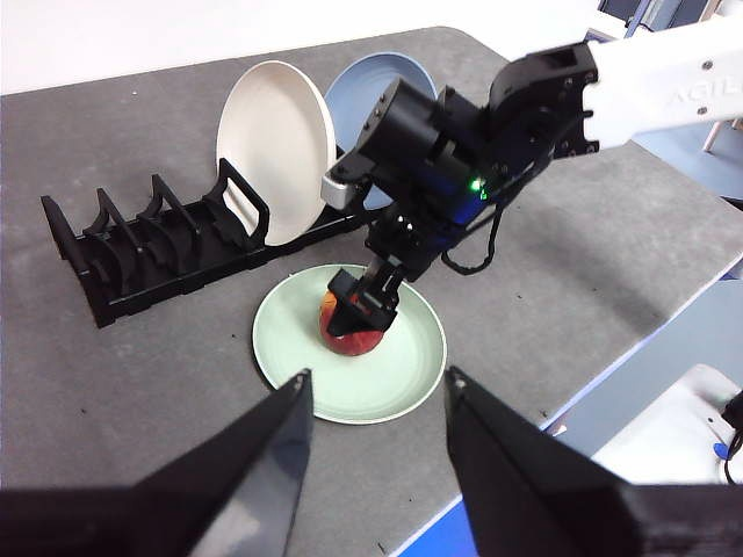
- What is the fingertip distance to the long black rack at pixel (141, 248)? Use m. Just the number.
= 0.440
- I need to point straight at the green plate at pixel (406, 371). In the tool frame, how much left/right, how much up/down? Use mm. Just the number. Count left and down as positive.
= (-28, 210)
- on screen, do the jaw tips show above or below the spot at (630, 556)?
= above
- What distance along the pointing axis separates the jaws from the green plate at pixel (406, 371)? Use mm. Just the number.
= 364
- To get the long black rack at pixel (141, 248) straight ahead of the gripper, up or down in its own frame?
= down
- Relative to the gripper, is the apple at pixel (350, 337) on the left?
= yes
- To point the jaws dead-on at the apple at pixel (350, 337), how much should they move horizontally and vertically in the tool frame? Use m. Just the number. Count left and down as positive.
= (0.029, 0.158)
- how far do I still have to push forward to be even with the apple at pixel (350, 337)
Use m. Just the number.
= 0.341
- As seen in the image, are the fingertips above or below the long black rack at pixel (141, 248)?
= below
